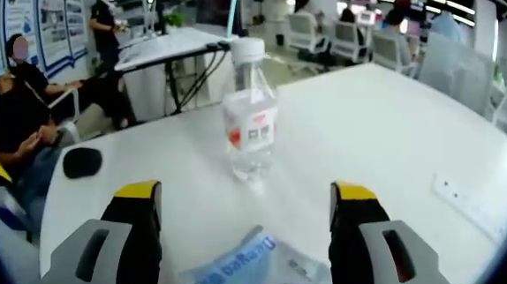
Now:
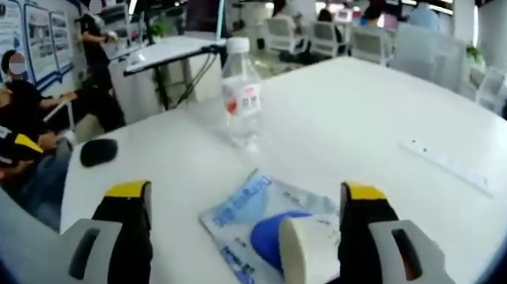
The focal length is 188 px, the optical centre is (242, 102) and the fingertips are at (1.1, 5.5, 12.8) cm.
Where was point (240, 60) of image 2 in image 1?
[250, 70]
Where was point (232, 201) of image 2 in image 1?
[221, 266]
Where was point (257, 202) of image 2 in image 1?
[253, 269]
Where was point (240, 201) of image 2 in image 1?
[231, 267]
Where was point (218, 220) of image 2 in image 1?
out of view
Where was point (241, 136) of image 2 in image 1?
[245, 169]
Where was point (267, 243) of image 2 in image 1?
out of view
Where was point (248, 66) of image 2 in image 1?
[260, 77]
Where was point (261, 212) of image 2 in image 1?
[256, 281]
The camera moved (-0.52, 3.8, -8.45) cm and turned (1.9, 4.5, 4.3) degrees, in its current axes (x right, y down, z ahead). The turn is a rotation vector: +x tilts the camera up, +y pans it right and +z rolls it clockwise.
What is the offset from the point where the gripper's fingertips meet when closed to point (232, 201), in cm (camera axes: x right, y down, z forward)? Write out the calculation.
Same point in image 1: (221, 266)
Lens distortion: too large to triangulate
Depth ≈ 20.0 cm
Right of the camera ≈ -1.2 cm
Down from the camera ≈ 11.8 cm
Offset = (right, down, depth) - fingertips = (-1.2, 11.8, 20.0) - (1.1, 5.5, 12.8) = (-2.3, 6.3, 7.2) cm
Between the fingers? no
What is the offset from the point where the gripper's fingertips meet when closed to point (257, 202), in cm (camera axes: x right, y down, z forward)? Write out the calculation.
Same point in image 1: (253, 269)
Lens distortion: too large to triangulate
Depth ≈ 20.2 cm
Right of the camera ≈ 1.7 cm
Down from the camera ≈ 12.0 cm
Offset = (right, down, depth) - fingertips = (1.7, 12.0, 20.2) - (1.1, 5.5, 12.8) = (0.6, 6.5, 7.4) cm
Between the fingers? no
